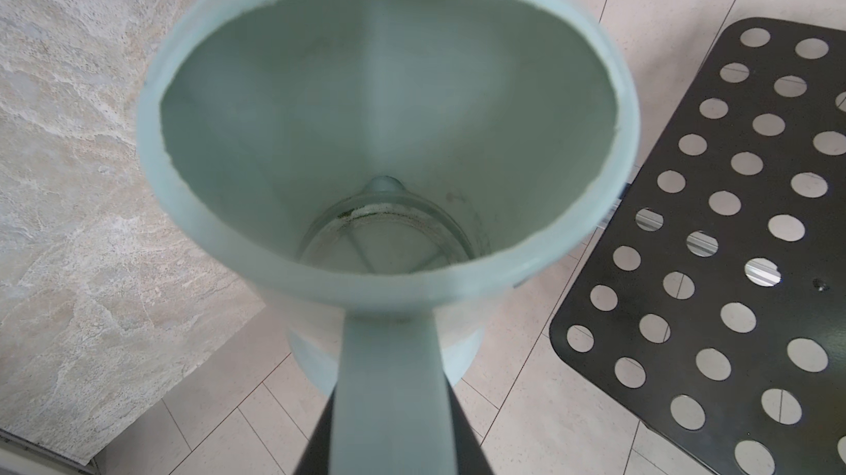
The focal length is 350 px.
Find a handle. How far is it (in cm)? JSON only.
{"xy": [392, 419], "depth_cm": 5.3}
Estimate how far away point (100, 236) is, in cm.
28.9
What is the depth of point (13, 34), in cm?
21.1
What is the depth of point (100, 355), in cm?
32.8
